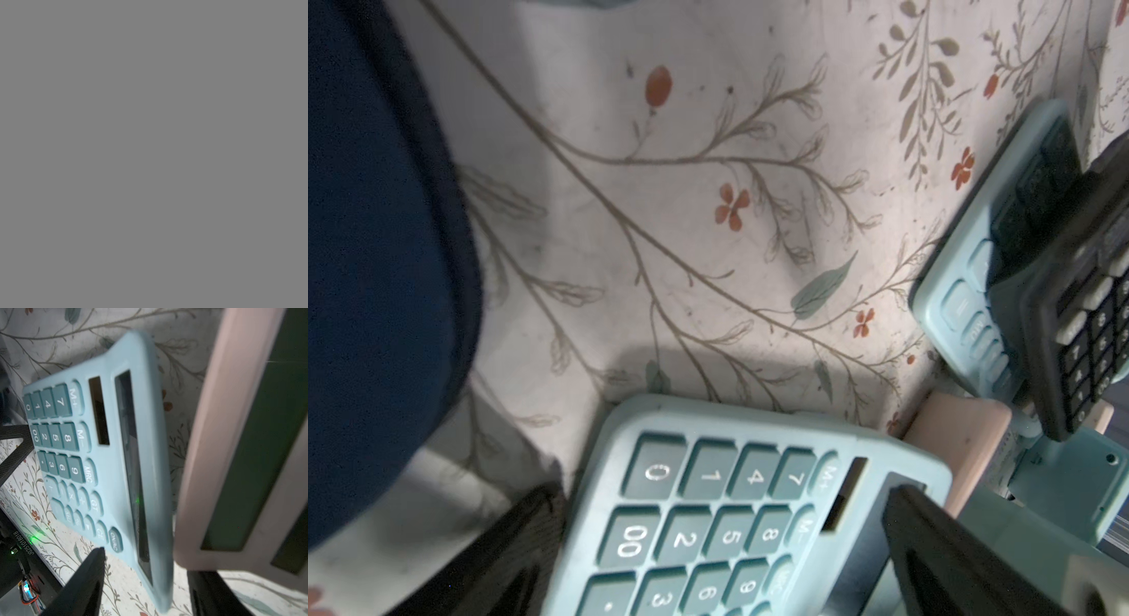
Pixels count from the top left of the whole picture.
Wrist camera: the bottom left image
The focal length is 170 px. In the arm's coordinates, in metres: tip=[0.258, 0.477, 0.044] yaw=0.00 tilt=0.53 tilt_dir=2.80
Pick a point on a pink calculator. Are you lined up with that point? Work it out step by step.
Pink calculator: pixel (295, 441)
Going straight down, the gripper lands at: (170, 523)
Gap right in the picture ≈ 0.051 m
Gap up in the picture ≈ 0.066 m
Picture right, in the arm's axes = (cos(yaw), sin(yaw)) = (cos(0.00), sin(0.00)) = (1.000, 0.000)
Picture up, in the arm's axes = (-sin(yaw), cos(yaw)) = (0.000, 1.000)
Move = gap right × picture right + gap up × picture up = 0.051 × (1.000, 0.000) + 0.066 × (0.000, 1.000) = (0.051, 0.066) m
New position = tip + move = (0.258, 0.477) + (0.051, 0.066) = (0.309, 0.543) m
Distance to move = √(0.051² + 0.066²) = 0.083 m
Lined up (within 0.02 m)? 0.083 ≥ 0.02, so no
